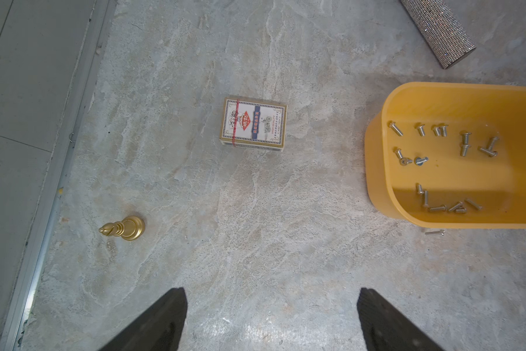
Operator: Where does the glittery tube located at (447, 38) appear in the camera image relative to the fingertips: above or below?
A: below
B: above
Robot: B: above
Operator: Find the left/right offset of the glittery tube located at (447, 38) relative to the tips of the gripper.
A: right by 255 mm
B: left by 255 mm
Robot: A: right by 255 mm
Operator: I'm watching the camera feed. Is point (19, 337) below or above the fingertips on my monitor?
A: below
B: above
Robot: A: below
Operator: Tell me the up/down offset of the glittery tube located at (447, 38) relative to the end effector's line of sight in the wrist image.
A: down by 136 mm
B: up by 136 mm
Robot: B: up by 136 mm
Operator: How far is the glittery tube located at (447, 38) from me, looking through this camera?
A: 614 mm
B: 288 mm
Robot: B: 288 mm
